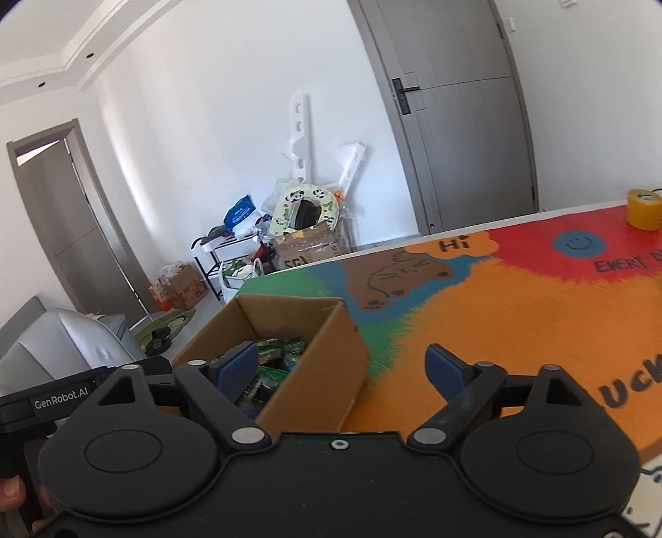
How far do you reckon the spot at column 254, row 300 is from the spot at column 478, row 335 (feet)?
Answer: Roughly 0.8 ft.
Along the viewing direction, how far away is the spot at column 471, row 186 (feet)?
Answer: Roughly 5.8 ft.
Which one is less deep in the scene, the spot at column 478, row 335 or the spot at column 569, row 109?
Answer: The spot at column 478, row 335.
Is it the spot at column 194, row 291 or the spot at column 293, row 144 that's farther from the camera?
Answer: The spot at column 194, row 291.
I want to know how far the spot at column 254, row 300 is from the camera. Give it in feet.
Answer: Roughly 1.1 ft.
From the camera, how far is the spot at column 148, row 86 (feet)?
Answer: Roughly 5.5 ft.
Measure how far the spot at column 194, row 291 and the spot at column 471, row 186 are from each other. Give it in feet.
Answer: Roughly 7.4 ft.
